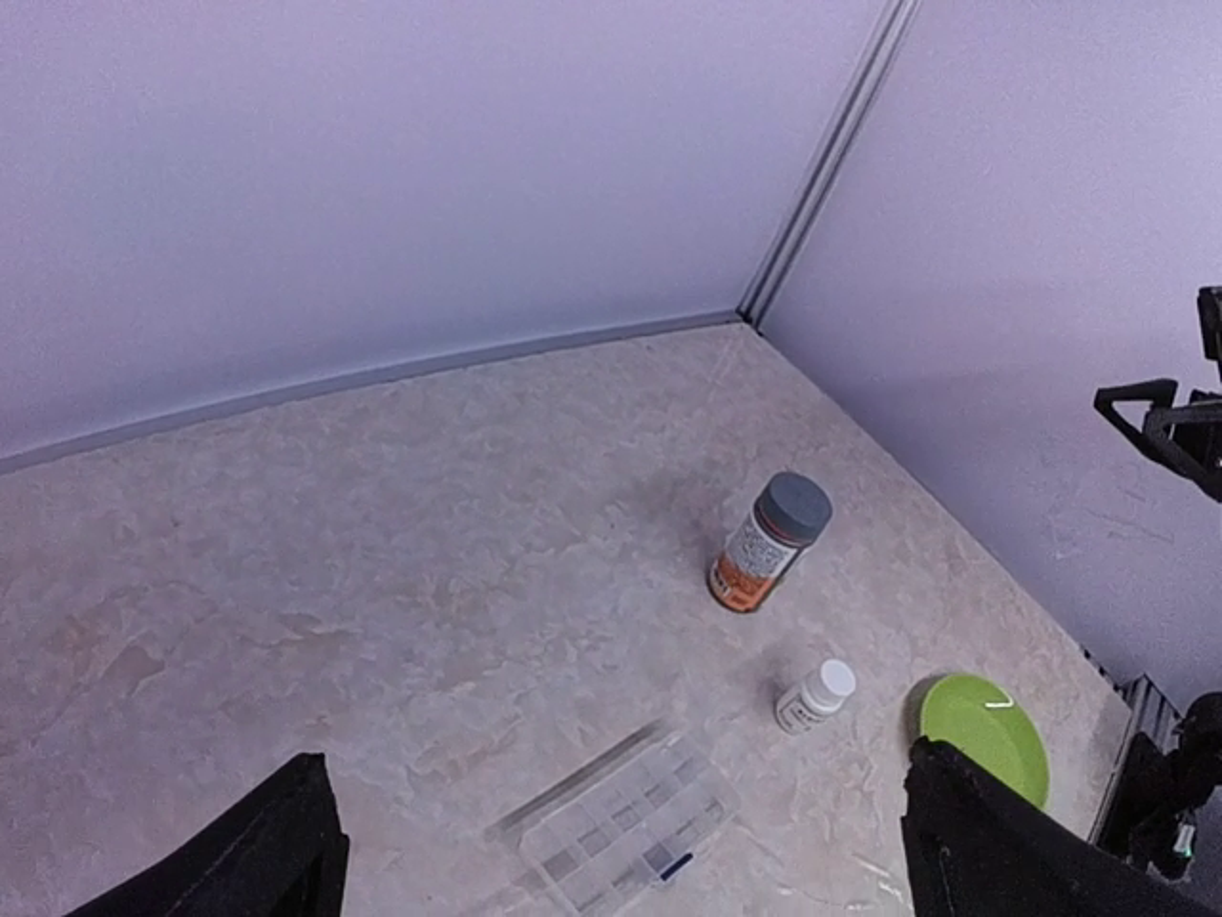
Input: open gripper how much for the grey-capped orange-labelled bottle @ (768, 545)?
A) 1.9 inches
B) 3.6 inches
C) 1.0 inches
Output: A) 1.9 inches
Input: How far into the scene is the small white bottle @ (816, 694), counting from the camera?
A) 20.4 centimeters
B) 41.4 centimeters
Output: B) 41.4 centimeters
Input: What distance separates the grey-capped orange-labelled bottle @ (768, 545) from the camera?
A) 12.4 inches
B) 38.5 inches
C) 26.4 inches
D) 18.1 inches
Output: D) 18.1 inches
